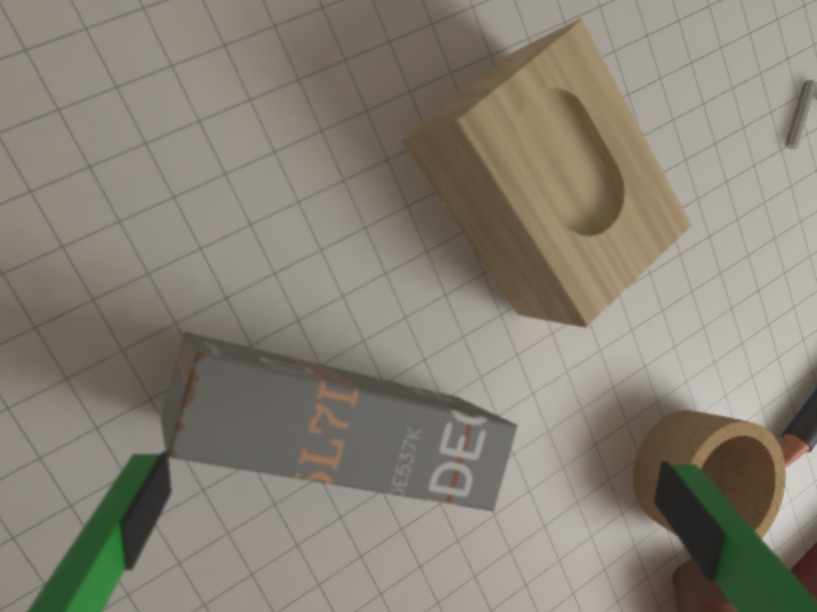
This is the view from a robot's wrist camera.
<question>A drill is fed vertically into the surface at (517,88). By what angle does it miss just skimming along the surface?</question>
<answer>90 deg</answer>
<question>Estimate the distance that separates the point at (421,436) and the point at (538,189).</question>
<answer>71 mm</answer>
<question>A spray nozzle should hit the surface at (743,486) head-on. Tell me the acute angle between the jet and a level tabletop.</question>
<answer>5 deg</answer>
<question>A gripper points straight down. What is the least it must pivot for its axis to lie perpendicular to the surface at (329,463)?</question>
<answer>0 deg</answer>
